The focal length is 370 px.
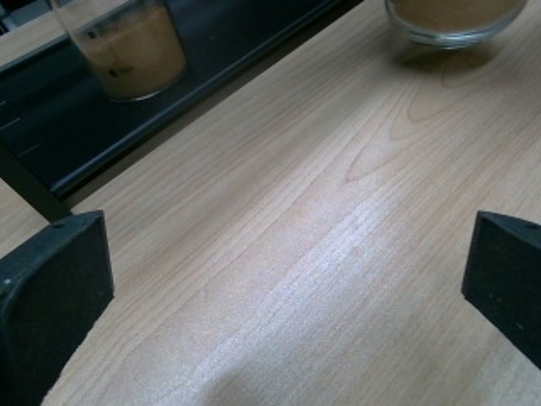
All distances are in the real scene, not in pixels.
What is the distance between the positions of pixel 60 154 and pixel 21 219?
0.109 feet

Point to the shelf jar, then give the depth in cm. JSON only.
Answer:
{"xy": [131, 51], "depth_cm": 16.7}

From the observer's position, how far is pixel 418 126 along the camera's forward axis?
145 mm

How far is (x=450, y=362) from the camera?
89 millimetres

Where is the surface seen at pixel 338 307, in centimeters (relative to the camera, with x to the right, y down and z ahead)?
(1.9, 2.9, 10.3)

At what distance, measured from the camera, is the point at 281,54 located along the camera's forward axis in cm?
20.6

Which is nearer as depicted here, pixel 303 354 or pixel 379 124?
pixel 303 354

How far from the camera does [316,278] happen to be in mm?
110

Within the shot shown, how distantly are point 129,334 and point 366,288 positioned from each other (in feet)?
0.236

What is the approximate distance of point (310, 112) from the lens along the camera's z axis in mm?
166

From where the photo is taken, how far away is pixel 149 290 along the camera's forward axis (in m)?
0.119

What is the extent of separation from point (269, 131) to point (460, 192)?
0.079 metres

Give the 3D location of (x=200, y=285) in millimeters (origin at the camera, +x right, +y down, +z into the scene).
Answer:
(-23, 26, 117)

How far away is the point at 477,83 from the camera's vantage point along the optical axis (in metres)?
0.156

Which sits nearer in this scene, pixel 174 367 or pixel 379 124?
pixel 174 367

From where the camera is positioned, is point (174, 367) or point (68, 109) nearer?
point (174, 367)

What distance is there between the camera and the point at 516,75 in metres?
0.154

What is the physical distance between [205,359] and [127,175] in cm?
9.5
